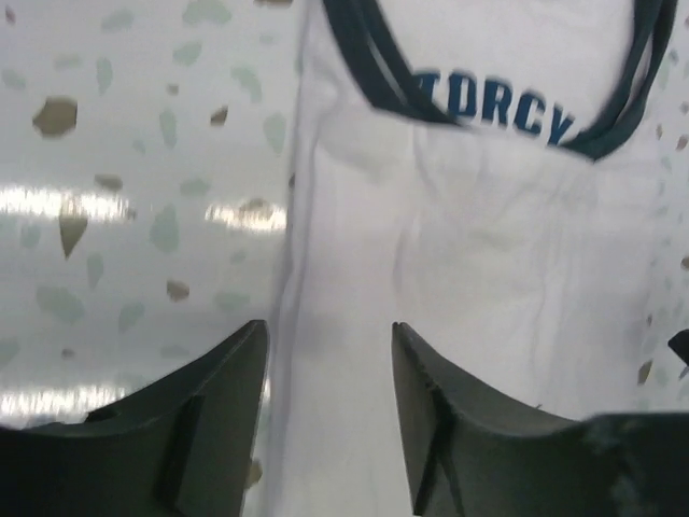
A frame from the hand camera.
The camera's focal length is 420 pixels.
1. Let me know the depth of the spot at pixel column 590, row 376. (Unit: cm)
around 28.7 cm
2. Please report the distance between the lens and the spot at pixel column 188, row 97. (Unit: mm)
around 194 mm
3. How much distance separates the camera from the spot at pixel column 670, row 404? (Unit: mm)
around 317 mm
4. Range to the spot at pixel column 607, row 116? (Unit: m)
around 0.273 m
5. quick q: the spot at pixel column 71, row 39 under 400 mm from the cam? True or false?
true
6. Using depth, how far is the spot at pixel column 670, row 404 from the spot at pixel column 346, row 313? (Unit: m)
around 0.275 m
